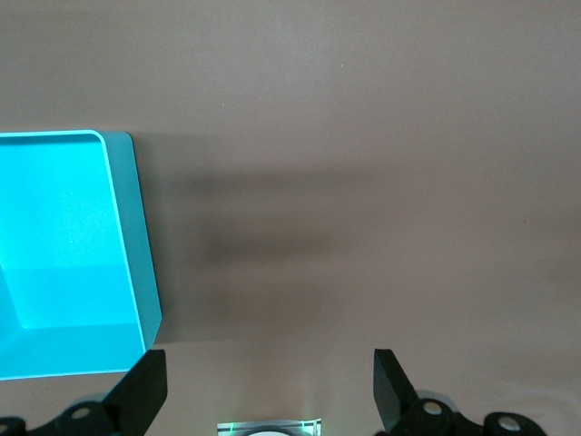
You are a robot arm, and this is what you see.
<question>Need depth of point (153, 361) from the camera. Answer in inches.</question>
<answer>5.4 in, roughly.</answer>
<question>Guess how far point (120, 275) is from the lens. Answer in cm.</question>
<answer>It's roughly 55.0 cm from the lens.</answer>
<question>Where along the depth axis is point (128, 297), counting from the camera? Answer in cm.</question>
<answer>It's roughly 56.2 cm from the lens.</answer>
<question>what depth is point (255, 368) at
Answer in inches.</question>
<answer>Close to 24.4 in.</answer>
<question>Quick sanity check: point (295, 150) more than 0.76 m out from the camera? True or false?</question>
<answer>false</answer>
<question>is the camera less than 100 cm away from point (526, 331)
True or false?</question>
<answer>true</answer>
